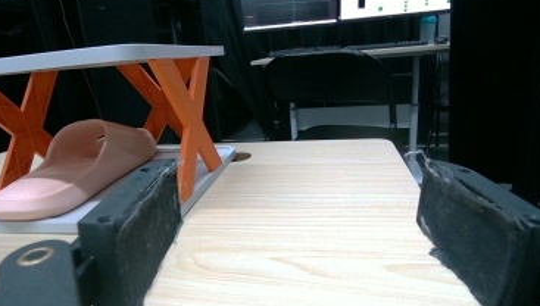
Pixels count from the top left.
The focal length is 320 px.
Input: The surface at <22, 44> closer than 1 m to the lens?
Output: No
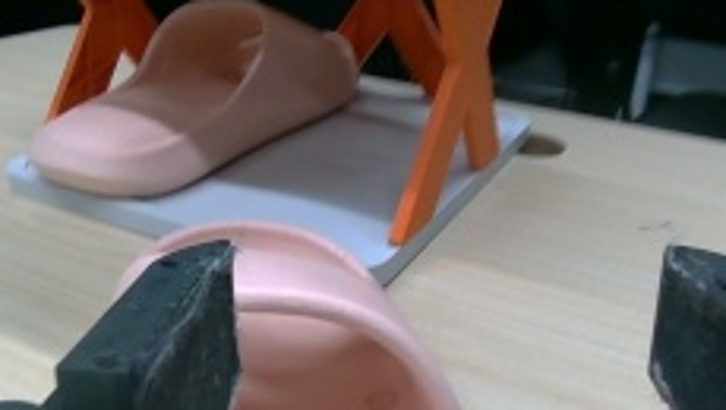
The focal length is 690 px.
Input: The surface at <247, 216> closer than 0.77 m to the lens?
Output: Yes
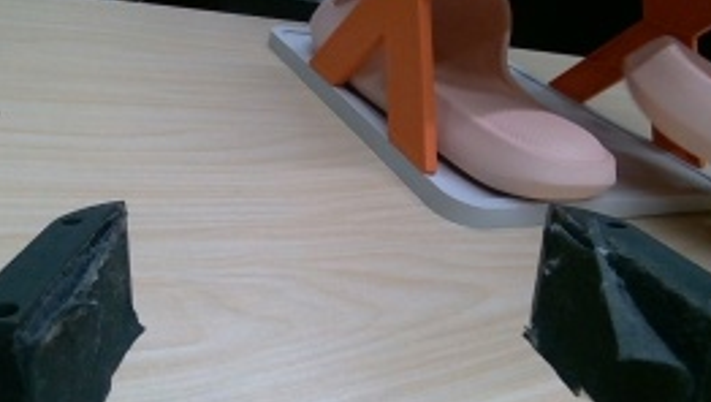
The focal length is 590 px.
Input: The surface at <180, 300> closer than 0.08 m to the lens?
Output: No
